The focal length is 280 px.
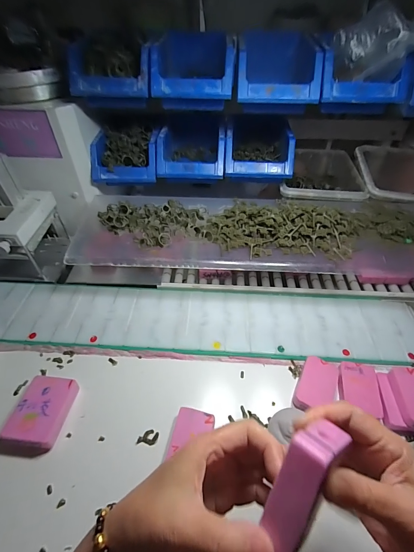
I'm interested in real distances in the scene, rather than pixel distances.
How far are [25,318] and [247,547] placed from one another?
452mm

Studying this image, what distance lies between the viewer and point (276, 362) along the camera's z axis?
1.364 feet

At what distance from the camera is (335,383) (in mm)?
382

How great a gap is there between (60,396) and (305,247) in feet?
1.312

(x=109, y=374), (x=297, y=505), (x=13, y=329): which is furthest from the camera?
(x=13, y=329)

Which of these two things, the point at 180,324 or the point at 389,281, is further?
the point at 389,281

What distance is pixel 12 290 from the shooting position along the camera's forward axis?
1.639 ft

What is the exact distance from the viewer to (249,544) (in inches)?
6.05

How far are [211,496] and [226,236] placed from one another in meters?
0.323

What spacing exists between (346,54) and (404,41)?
7.3 centimetres

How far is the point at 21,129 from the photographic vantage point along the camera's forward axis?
1.553 ft

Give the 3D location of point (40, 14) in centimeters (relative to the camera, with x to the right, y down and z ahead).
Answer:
(-28.6, -44.8, 48.4)

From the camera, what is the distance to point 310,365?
39.5 cm

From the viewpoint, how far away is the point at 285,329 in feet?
1.462

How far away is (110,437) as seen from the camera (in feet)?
1.152

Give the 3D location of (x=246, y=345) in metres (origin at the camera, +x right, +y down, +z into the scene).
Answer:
(0.060, 0.105, 0.427)

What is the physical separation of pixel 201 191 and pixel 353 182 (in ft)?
1.198

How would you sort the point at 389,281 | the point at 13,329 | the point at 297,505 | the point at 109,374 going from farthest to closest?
the point at 389,281 > the point at 13,329 > the point at 109,374 > the point at 297,505

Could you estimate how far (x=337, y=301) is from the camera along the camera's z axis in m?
0.486

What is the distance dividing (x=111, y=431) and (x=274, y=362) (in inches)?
9.39

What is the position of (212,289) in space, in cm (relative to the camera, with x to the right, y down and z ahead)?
(1.0, 2.3, 50.8)

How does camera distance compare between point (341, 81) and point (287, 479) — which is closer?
point (287, 479)
